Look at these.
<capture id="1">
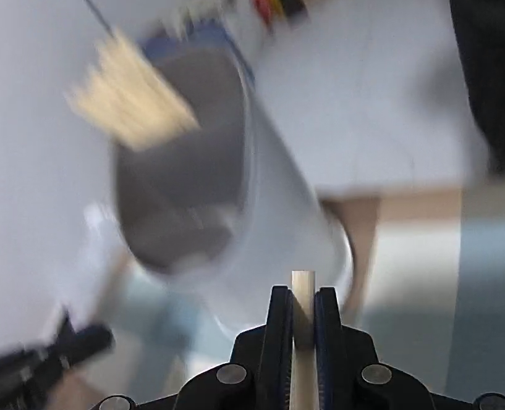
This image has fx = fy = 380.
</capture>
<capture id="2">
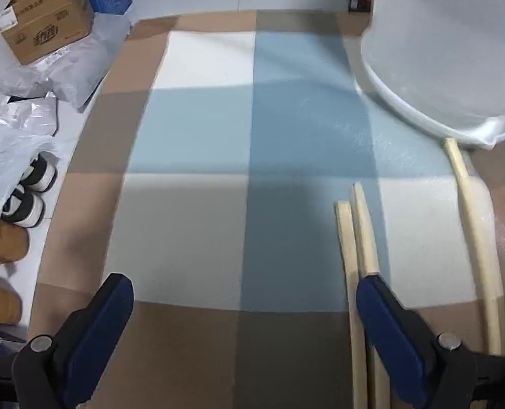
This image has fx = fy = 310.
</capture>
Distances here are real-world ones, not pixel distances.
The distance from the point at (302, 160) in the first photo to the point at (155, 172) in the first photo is 82.1 cm.
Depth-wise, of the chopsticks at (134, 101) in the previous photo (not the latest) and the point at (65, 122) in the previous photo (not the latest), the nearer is the chopsticks at (134, 101) in the previous photo (not the latest).
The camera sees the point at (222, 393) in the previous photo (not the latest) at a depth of 7.4 cm.
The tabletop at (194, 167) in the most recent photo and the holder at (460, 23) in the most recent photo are 13.9 cm apart.
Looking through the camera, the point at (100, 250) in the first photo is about 97.8 cm away.
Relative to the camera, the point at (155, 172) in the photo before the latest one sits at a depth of 24.5 cm.
